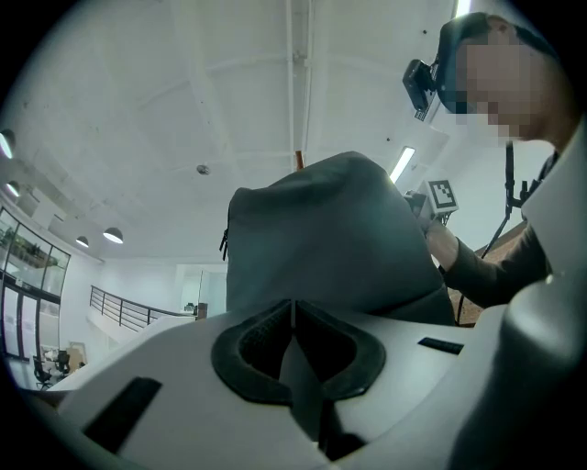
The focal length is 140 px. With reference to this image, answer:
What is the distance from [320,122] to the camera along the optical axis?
5.362 ft

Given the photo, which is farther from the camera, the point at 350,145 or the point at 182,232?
the point at 182,232

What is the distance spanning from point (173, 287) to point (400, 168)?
5.46m

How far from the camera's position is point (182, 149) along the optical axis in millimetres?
1762

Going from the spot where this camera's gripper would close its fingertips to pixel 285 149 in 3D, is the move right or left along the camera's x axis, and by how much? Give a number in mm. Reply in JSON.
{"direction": "left", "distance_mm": 128}

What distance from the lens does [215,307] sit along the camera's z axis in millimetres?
3924

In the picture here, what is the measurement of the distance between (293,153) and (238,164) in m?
1.02

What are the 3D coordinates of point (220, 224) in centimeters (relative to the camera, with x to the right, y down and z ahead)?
(-179.1, -22.2, 319.2)

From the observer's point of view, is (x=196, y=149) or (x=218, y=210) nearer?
(x=196, y=149)

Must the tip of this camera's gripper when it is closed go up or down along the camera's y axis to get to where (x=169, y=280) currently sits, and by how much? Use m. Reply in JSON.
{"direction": "down", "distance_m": 1.209}

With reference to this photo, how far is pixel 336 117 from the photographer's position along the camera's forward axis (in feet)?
5.13

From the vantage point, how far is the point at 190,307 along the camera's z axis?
9.763ft

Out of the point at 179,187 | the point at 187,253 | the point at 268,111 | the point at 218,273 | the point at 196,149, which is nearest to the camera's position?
the point at 268,111

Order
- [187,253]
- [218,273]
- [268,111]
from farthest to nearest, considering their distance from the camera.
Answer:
[218,273] → [187,253] → [268,111]

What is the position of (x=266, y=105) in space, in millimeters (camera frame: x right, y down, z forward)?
(-358, -1726, 1449)

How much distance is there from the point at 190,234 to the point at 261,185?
7.350 feet

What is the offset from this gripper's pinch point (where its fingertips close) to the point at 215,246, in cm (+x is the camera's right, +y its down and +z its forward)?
(-187.8, 26.0, 295.0)

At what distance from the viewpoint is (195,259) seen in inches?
118.04

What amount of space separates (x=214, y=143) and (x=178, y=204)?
1.92 metres

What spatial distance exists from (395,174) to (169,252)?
205.75 inches

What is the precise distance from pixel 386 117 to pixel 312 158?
1.36 metres

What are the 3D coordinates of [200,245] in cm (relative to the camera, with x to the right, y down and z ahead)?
(-228.1, 29.9, 303.8)

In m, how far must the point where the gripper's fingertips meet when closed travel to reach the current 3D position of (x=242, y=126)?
2.40

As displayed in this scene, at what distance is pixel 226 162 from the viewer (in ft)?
7.14

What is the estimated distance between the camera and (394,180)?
6.317 ft

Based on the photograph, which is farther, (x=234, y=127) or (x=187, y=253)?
(x=187, y=253)

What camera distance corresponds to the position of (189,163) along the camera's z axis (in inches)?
79.77
